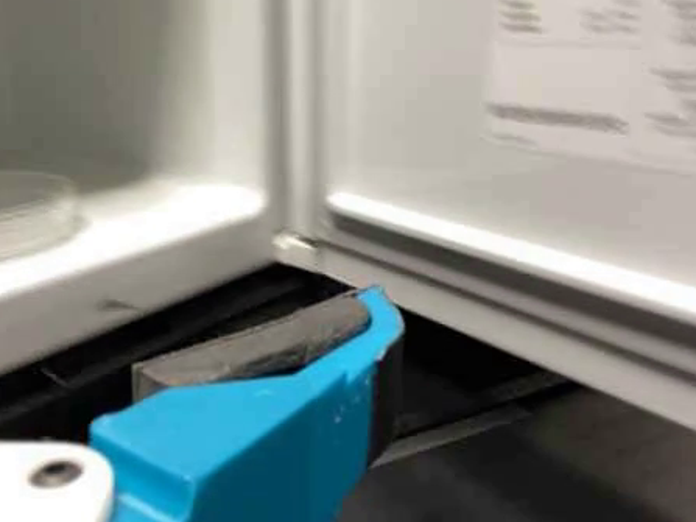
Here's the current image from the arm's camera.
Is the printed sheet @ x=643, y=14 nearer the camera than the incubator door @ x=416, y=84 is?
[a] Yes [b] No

a

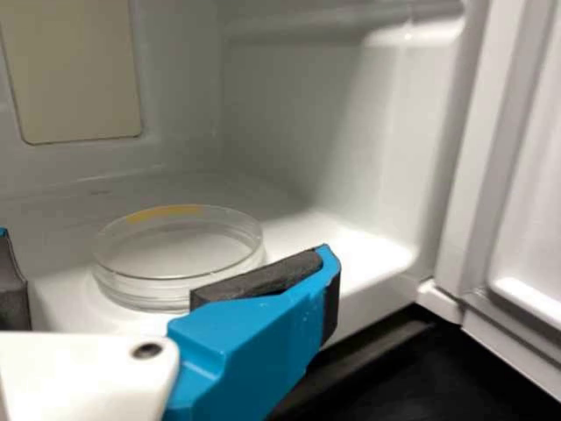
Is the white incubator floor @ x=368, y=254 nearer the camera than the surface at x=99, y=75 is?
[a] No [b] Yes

b

